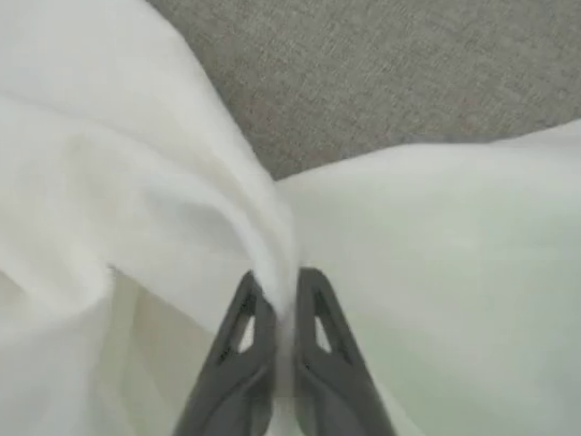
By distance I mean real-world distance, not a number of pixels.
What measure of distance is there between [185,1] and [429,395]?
5.63 inches

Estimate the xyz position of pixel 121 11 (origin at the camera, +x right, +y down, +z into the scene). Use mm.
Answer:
(-47, -58, 147)

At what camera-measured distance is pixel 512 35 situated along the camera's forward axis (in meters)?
0.173

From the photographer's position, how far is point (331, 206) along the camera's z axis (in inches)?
5.54

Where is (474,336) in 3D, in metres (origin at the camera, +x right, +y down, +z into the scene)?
(0.047, 0.031, 0.137)

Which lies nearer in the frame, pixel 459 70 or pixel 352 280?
pixel 352 280

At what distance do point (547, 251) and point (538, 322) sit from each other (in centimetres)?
1.8

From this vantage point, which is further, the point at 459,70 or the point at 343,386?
the point at 459,70

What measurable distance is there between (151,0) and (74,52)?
4.0 centimetres

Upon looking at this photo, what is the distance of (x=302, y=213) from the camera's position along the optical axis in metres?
0.140

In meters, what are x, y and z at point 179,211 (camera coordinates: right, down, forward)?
(-0.025, -0.002, 0.121)

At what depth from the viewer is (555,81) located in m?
0.168

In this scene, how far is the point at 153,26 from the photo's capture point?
0.470 ft

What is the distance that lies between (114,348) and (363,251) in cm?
6.6

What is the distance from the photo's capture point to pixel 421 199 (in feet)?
0.458

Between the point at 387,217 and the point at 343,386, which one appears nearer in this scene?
the point at 343,386

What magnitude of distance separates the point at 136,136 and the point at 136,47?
1.04 inches

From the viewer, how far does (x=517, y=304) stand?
0.138m

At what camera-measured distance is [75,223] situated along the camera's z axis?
0.123 meters

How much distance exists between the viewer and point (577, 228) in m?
0.134

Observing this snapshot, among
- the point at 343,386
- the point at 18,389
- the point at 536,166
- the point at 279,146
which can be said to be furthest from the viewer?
the point at 279,146

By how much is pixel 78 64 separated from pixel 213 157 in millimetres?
53

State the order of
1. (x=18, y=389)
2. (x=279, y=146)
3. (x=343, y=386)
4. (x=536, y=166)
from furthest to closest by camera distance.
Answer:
(x=279, y=146), (x=536, y=166), (x=18, y=389), (x=343, y=386)
